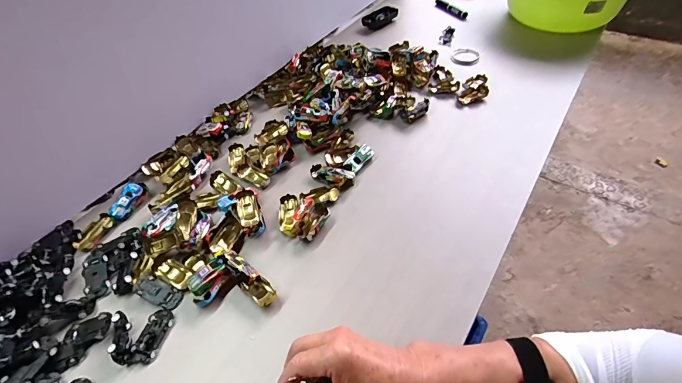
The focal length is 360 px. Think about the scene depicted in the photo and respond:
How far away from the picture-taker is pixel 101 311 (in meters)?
0.48

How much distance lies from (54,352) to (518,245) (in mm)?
1332

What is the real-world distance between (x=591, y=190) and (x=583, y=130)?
342 mm

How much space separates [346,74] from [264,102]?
182 mm

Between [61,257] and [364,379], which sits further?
[61,257]

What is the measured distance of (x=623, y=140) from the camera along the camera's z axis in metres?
1.69

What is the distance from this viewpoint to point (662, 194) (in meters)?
1.51

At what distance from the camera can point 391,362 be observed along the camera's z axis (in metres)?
0.31

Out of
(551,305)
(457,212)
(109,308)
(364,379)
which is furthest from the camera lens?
(551,305)

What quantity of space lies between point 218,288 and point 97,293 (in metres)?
0.17

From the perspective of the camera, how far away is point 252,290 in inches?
19.05

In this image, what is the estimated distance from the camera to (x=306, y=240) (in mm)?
523

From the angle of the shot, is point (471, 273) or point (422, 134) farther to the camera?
point (422, 134)

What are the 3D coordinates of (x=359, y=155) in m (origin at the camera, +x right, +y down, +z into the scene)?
(0.032, -0.062, 0.619)

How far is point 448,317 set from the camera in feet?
1.47

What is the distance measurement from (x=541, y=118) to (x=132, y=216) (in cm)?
71.8

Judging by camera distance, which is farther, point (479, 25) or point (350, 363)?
point (479, 25)

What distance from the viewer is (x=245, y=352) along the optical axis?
432mm

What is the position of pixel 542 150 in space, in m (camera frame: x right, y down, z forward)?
(0.341, -0.069, 0.613)

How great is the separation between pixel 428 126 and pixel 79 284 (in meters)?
0.62

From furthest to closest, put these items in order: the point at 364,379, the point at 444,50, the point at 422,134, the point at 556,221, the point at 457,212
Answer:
1. the point at 556,221
2. the point at 444,50
3. the point at 422,134
4. the point at 457,212
5. the point at 364,379

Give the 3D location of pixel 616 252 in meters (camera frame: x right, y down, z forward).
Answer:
(0.990, 0.218, 1.303)

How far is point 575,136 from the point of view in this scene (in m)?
1.68
